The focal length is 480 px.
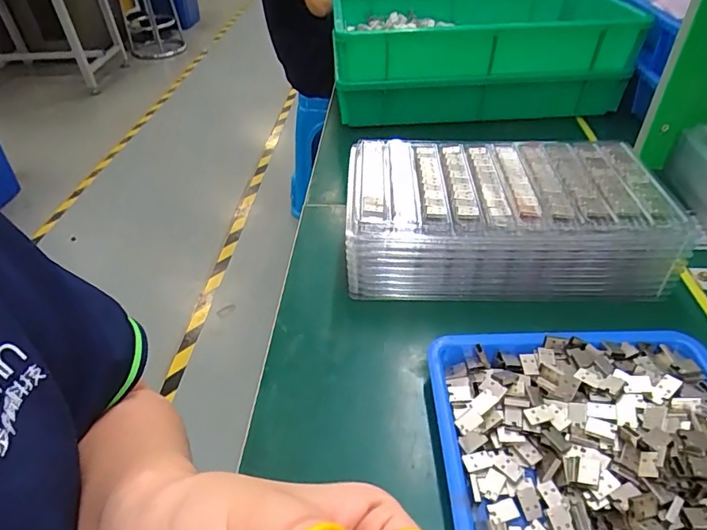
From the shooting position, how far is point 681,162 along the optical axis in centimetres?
57.1

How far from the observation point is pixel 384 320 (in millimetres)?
448

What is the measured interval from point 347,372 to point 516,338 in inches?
5.55

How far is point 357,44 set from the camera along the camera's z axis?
0.646 meters

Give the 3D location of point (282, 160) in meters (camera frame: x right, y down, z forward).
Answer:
(-0.304, -0.444, 2.039)

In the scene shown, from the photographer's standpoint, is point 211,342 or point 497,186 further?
point 211,342

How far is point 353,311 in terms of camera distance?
455mm

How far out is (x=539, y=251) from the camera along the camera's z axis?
0.420 m

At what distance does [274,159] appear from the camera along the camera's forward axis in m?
2.081

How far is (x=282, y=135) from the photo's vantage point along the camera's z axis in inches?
97.97

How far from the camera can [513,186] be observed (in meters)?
0.469

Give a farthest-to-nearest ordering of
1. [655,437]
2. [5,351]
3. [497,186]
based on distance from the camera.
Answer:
[497,186]
[655,437]
[5,351]

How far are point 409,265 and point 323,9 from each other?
1.061 meters

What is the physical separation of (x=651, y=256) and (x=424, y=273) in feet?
0.627

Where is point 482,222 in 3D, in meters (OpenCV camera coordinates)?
(0.115, -0.038, 0.433)

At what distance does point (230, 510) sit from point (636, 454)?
288 millimetres

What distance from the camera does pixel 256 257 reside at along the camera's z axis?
80.22 inches

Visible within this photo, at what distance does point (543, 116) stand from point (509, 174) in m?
0.339

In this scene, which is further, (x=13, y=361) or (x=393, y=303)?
(x=393, y=303)

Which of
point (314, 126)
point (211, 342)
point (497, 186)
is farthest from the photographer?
point (314, 126)

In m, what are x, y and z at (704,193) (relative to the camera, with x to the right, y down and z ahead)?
(0.419, -0.086, 0.581)

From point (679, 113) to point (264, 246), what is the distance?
1.588 metres

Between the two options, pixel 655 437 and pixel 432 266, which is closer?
pixel 655 437
